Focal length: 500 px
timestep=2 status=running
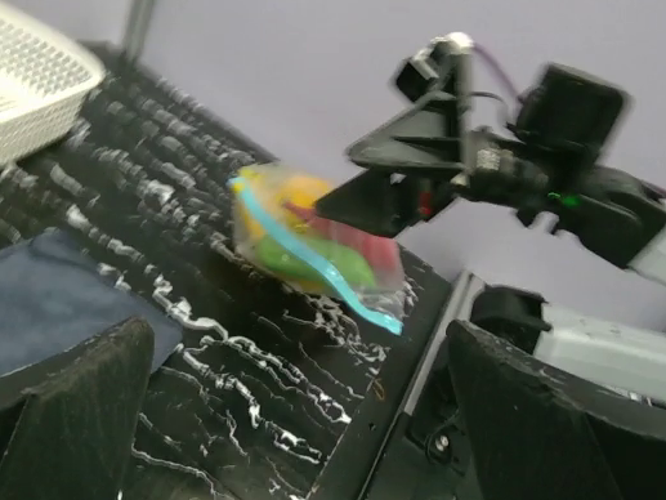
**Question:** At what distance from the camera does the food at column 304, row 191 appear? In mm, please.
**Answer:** 565

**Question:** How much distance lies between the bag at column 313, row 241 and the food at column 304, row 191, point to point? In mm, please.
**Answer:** 89

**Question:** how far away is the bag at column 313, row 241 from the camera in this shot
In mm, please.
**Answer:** 498

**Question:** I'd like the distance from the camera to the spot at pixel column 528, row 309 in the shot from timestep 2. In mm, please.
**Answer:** 507

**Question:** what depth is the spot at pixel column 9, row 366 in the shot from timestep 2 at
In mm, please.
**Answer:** 342

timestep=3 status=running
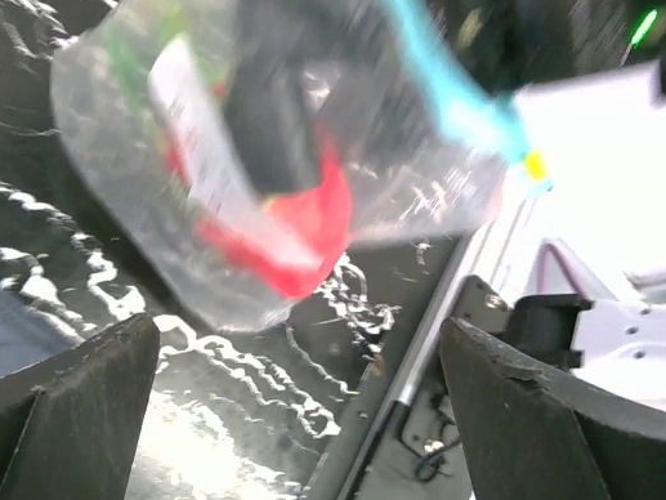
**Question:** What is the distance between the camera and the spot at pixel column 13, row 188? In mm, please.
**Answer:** 337

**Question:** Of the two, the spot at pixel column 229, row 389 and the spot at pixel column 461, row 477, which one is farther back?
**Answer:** spot at pixel column 461, row 477

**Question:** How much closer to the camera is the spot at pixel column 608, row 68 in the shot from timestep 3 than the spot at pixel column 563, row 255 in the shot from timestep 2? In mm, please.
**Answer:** 607

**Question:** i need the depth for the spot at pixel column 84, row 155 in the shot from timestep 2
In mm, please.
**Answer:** 605

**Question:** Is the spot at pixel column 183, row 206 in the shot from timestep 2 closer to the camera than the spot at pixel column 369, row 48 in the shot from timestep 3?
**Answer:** no

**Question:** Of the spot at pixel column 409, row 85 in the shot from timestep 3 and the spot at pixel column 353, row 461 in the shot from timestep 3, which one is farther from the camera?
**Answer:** spot at pixel column 353, row 461 in the shot from timestep 3

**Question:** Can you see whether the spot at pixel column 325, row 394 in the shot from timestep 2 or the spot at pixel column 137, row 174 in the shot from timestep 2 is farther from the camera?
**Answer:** spot at pixel column 137, row 174 in the shot from timestep 2

